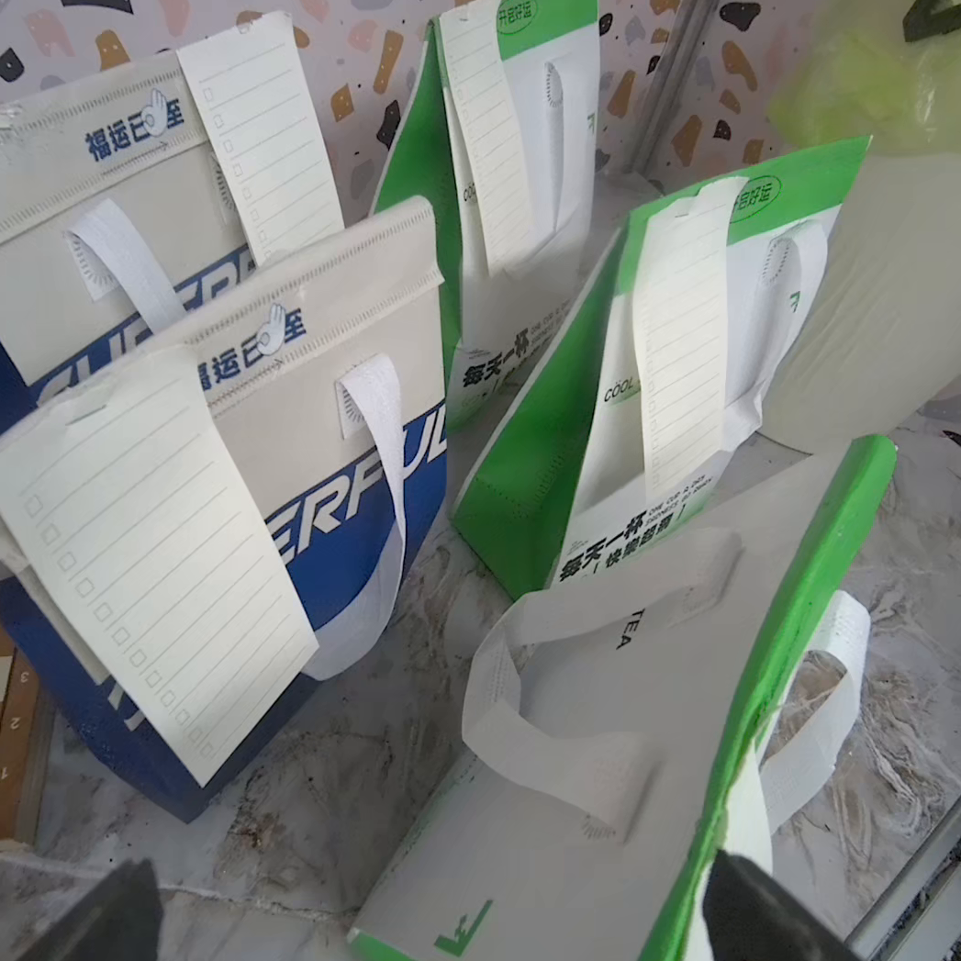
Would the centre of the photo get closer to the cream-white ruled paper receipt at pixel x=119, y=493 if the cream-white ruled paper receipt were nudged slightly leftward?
no
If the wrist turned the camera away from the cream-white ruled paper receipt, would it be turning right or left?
right
